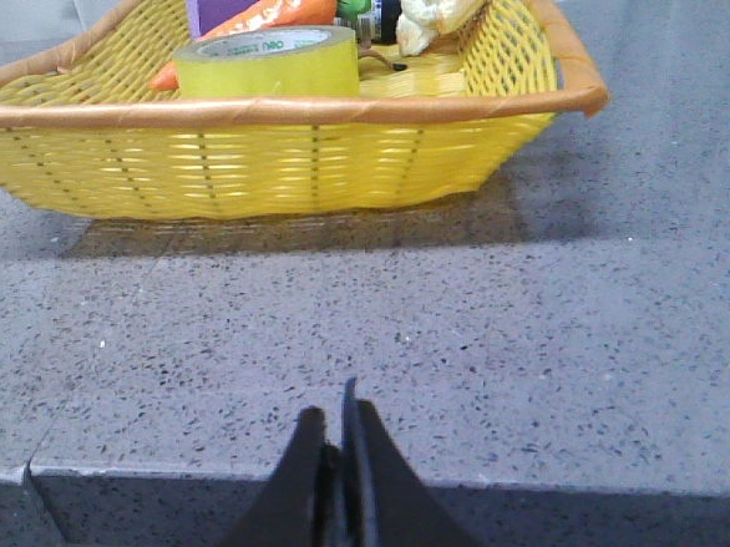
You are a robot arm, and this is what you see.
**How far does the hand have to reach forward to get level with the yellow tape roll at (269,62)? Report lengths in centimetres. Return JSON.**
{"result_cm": 24.9}

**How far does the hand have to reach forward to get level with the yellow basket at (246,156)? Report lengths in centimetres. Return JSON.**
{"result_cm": 16.0}

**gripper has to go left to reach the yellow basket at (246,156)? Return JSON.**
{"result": true}

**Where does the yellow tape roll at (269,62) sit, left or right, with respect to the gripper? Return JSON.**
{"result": "left"}

